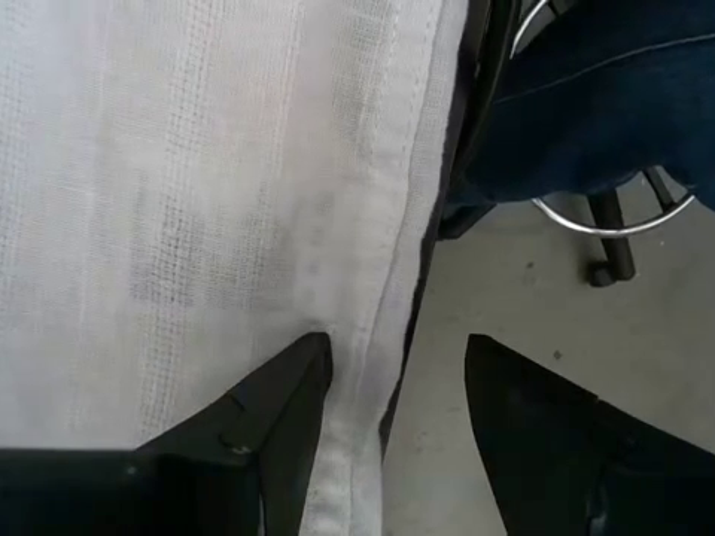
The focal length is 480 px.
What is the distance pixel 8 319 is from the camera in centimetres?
10.2

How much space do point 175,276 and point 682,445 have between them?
92mm

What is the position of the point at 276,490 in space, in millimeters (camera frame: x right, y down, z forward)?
(-11, 31, 66)

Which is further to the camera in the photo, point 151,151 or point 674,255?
point 674,255

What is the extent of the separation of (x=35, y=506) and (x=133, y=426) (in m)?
0.08

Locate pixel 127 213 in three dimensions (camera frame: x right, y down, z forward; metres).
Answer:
(-0.050, -0.012, 0.103)

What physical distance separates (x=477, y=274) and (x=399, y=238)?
25.38 inches

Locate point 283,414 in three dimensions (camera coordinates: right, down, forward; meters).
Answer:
(-0.011, 0.021, 0.068)

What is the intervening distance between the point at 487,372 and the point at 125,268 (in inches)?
3.07

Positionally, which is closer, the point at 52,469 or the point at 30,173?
the point at 52,469

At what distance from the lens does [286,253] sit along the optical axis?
106 mm

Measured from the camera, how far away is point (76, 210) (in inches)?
4.05

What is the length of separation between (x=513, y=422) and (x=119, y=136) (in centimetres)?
9.8

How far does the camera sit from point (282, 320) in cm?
10.8

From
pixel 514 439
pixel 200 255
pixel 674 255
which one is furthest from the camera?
pixel 674 255

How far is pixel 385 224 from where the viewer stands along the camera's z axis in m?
0.11

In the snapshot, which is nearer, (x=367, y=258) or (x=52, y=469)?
(x=52, y=469)

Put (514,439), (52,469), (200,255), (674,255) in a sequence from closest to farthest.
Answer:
(52,469) < (514,439) < (200,255) < (674,255)

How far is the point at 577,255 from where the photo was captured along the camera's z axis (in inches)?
29.71

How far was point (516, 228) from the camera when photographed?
2.410 feet

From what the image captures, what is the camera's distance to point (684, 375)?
0.80 meters

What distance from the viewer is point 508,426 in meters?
0.08

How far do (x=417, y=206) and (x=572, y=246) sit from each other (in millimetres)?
718
